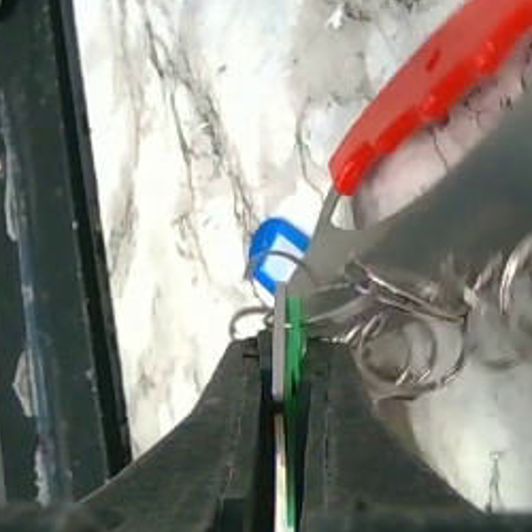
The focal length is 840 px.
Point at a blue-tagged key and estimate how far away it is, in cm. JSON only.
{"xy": [277, 241], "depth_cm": 28.2}
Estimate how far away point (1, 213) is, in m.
0.482
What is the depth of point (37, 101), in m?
0.451
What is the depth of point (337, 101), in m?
0.262
